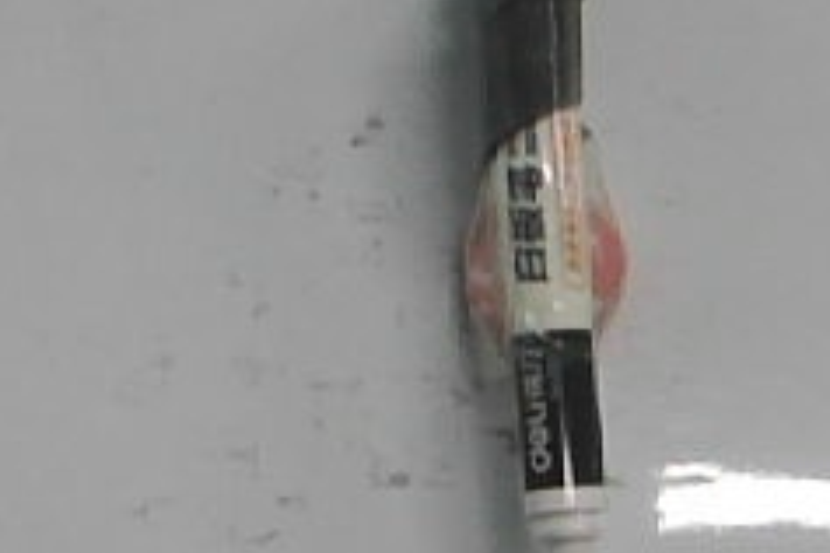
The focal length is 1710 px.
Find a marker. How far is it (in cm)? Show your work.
Pixel: (544, 306)
Edges: (460, 271), (625, 271)
Size in the image = 625 - 460 = 165 px
Real size ≈ 3.0 cm
Depth = focal length * real size / size in the image = 1710 * 3.0 / 165 = 31.1 cm
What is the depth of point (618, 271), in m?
0.313
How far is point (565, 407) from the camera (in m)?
0.297
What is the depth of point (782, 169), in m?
0.324
